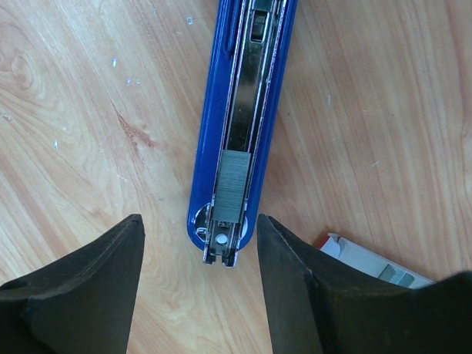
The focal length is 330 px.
jaw tips to the blue stapler near x=254, y=21 forward along the gripper's axis (centimeters): 4.4
the grey staple strip near x=233, y=165 L/R of the fingertips: right
fingers to the grey staple strip near x=233, y=165 forward along the gripper's axis (centimeters): 1.7
side offset from the fingertips to the blue stapler near x=254, y=21 (centimeters): 2.6 to the right
